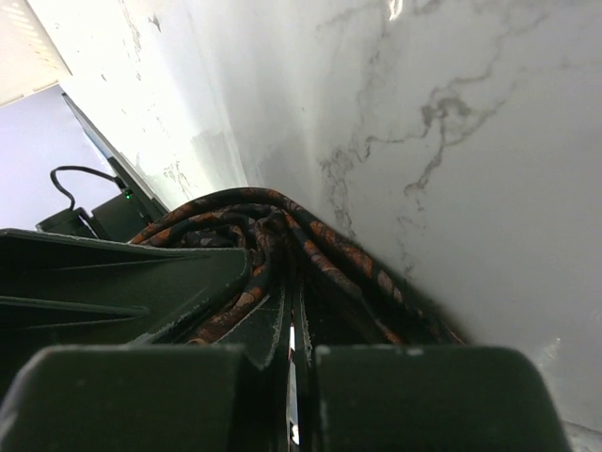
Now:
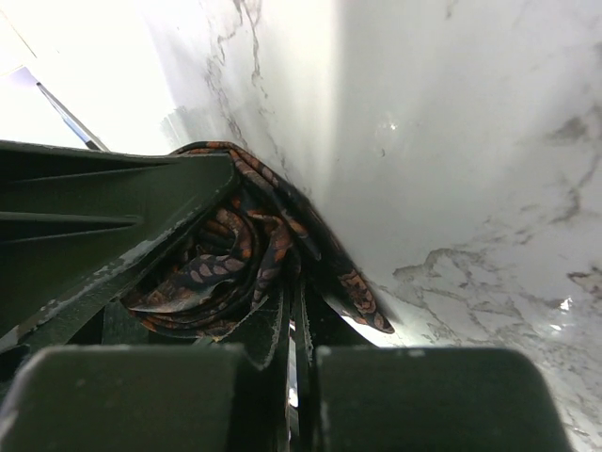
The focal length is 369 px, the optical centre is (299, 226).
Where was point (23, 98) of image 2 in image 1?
[47, 107]
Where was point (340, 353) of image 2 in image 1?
on the gripper
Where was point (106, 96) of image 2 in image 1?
[154, 131]
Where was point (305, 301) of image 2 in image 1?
on the gripper
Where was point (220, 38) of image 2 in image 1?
[373, 138]
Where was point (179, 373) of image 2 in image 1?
on the gripper
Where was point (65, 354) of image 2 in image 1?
on the gripper
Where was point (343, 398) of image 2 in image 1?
on the gripper
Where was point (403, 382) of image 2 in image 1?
on the gripper
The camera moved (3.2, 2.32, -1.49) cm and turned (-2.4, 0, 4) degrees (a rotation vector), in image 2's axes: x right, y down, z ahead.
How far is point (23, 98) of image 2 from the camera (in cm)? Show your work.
In image 1: (47, 107)
Lens distortion: small
Corrected for the turn = (47, 107) rotated by (2.4, 0, -4) degrees = (35, 108)
Disparity in x = 35 − 23 = 12 px
Pixels from centre = 35 − 299 = -264 px
Depth = (focal length × move right − pixels from centre × move ahead) / disparity = (369 × 3.2 − (-264) × (-1.49)) / 12 = (1180.8 − 393.36) / 12 = 787.44 / 12 = 65.6 cm
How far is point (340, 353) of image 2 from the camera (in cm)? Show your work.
In image 1: it moves with the camera, so can't triangulate
Depth ≈ 3.4 cm
